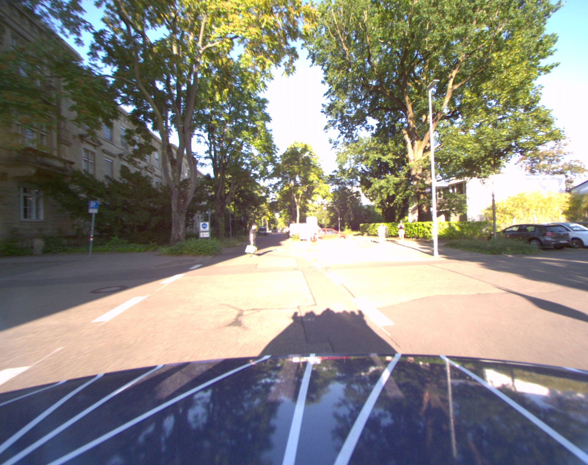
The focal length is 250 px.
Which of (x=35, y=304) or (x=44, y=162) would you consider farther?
(x=44, y=162)

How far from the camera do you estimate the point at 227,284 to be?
7859mm

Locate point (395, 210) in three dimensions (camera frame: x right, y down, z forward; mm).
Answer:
(12934, -2781, 31085)

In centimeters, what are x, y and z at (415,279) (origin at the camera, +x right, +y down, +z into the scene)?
(374, 144, 747)

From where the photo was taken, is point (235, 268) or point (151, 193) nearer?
point (235, 268)

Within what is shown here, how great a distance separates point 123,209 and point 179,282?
48.9 feet

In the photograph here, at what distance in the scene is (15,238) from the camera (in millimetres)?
17860

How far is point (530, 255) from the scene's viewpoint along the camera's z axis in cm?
1181

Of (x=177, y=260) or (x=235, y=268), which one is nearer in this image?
(x=235, y=268)

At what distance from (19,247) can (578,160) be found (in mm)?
68392

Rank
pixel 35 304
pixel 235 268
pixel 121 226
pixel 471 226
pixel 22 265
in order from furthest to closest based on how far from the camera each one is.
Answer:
pixel 121 226 > pixel 471 226 > pixel 22 265 > pixel 235 268 > pixel 35 304

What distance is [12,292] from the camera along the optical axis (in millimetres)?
8378

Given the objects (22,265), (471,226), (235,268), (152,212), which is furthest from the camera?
(152,212)

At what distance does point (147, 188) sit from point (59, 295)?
12363mm

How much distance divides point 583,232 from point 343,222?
45.4m

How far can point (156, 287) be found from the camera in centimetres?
790

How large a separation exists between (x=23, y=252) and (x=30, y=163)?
5.81m

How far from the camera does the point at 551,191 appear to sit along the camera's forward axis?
63.0ft

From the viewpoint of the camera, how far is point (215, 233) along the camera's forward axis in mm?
26568

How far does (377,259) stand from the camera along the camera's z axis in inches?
516

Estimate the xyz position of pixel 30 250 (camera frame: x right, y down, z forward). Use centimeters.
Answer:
(-1704, 117, 1793)

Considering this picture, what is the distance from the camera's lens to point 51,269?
41.5 ft

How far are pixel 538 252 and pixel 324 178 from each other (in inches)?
812
